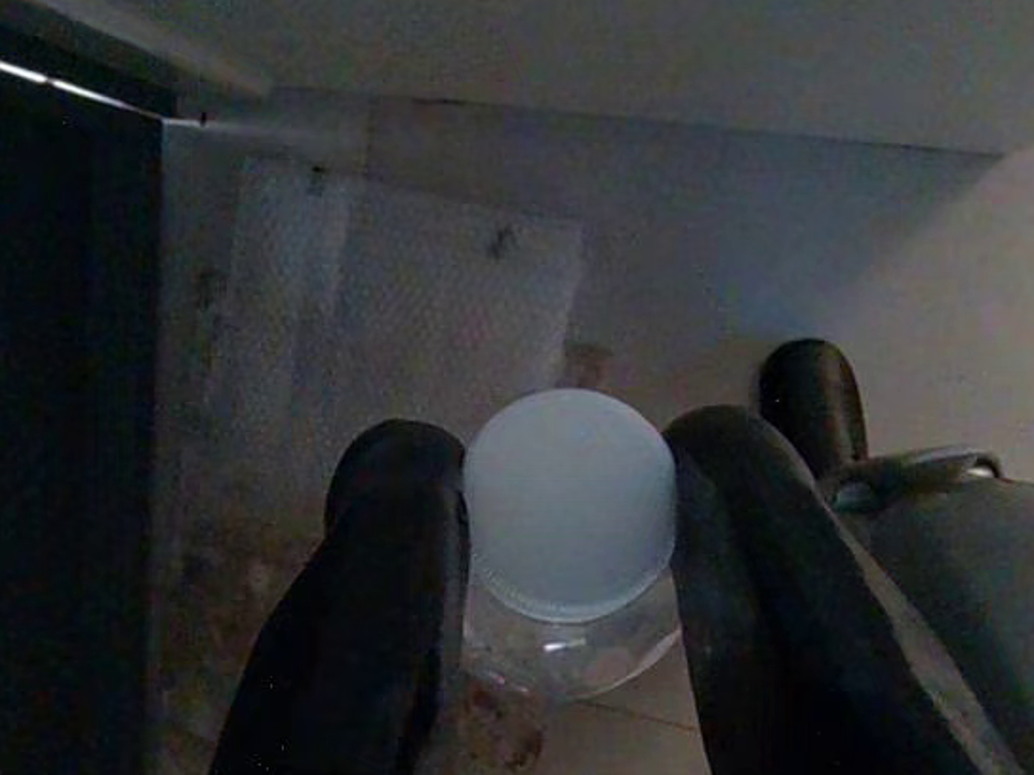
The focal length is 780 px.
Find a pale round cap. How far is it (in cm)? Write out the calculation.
Location: (572, 501)
Edges: (570, 389), (570, 621)
Size in pixels = 621 - 389 = 232 px
Physical size ≈ 2.9 cm
Distance = focal length × physical size / size in pixels = 780 × 2.9 / 232 = 9.8 cm
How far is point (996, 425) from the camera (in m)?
0.580
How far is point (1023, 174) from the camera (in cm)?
54.9
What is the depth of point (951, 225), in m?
0.565
